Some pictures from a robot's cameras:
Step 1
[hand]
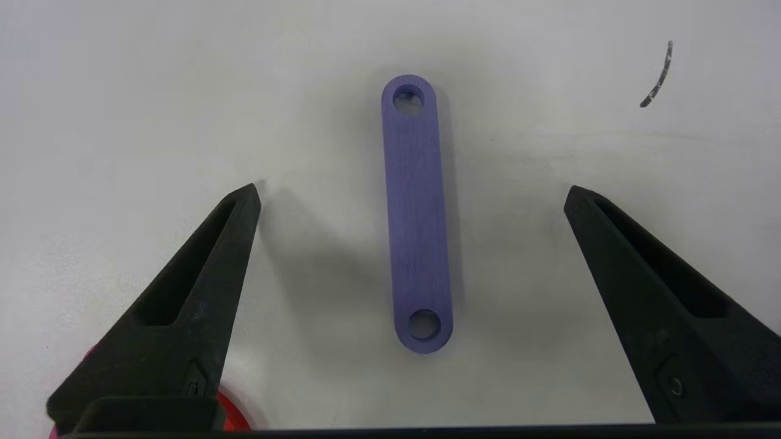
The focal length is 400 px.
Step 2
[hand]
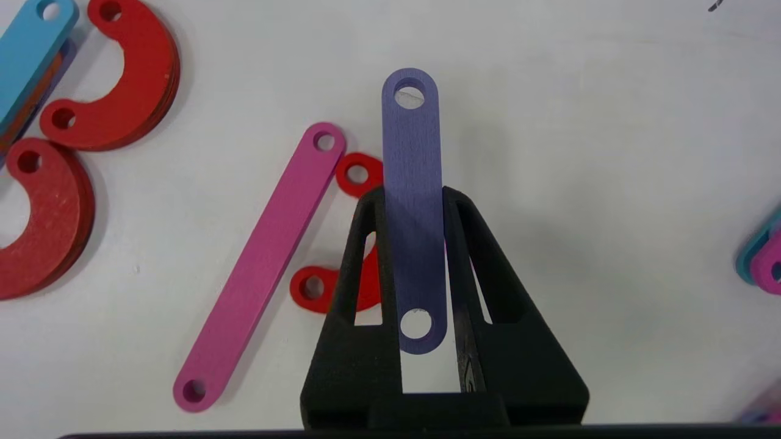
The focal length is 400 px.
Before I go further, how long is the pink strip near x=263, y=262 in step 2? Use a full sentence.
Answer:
At full length, the pink strip near x=263, y=262 in step 2 measures close to 130mm.
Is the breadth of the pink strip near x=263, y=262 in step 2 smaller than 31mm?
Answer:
yep
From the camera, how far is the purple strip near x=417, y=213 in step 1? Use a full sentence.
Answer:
In camera coordinates, the purple strip near x=417, y=213 in step 1 has a depth of 124mm.
